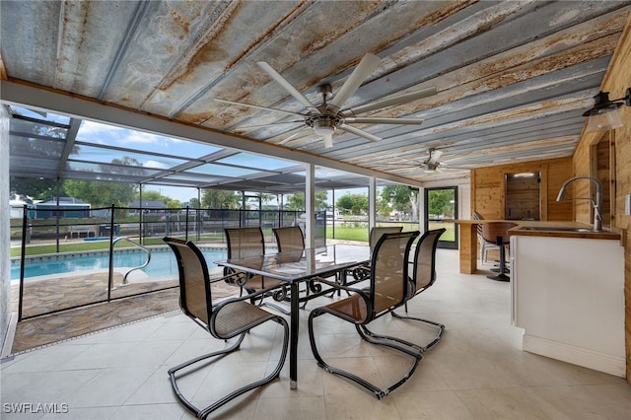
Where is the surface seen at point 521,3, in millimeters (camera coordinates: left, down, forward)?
(-1094, -1099, 1331)

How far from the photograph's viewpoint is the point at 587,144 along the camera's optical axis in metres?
3.35

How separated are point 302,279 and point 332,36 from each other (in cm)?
163

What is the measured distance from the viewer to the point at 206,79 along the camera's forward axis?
2053mm

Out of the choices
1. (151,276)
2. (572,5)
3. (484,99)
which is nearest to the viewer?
(572,5)

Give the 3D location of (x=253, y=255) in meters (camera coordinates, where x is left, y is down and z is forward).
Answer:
(0.74, 0.55, 3.02)

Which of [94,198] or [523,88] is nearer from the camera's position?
[523,88]

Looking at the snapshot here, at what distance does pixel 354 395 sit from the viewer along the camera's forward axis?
1.58 m

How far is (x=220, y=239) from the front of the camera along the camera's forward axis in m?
6.68

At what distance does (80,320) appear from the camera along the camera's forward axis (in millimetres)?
2637

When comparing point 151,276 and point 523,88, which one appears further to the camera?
point 151,276

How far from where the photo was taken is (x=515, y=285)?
2.16 meters

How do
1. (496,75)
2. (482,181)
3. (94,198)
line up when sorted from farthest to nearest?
1. (94,198)
2. (482,181)
3. (496,75)

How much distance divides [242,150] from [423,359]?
10.4 feet

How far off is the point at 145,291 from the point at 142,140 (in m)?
2.25

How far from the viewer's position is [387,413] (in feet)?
4.71

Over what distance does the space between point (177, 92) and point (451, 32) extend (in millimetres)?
2196

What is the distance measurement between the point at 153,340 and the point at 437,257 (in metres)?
6.17

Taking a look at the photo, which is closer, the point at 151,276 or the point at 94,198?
the point at 151,276

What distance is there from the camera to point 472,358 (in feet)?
6.50

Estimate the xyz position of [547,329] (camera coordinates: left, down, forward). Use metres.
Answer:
(-1.87, 0.97, 2.02)

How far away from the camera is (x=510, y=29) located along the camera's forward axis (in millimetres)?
1507

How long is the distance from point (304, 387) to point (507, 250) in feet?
20.9
